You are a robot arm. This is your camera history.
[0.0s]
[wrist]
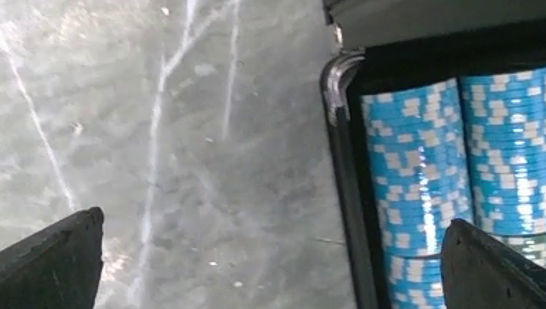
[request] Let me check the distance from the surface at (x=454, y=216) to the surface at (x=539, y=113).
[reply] distance from the surface at (x=454, y=216) to the surface at (x=539, y=113) is roughly 5.3 cm
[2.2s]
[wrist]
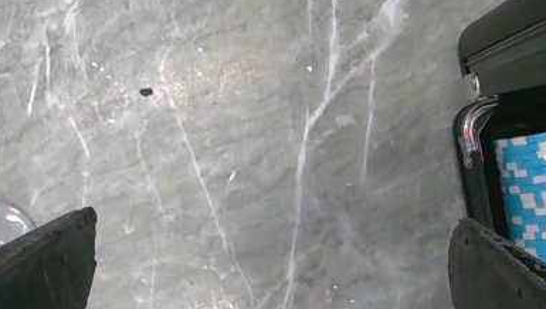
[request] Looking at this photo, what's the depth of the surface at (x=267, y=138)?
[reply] The surface at (x=267, y=138) sits 29.2 cm from the camera.
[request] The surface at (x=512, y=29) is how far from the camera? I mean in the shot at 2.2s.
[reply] Relative to the camera, the surface at (x=512, y=29) sits at a depth of 18.1 cm.
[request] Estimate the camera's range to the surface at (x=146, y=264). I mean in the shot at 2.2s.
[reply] The depth at the surface at (x=146, y=264) is 29.7 cm.
